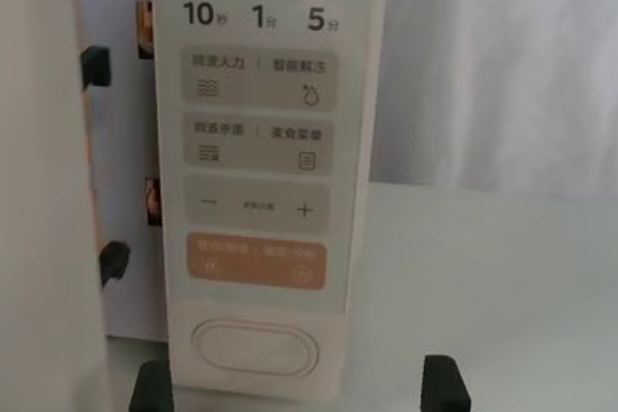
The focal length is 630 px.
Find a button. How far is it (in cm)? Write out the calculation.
Pixel: (254, 343)
Edges: (192, 341), (318, 355)
Span in the image = √((318 − 192)² + (355 − 341)²) = 127 px
Real span ≈ 5.7 cm
Depth = focal length × real span ÷ span in the image = 630 × 5.7 ÷ 127 = 28.3 cm
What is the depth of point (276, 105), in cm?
23.7
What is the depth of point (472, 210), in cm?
50.3
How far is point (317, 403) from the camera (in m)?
0.31
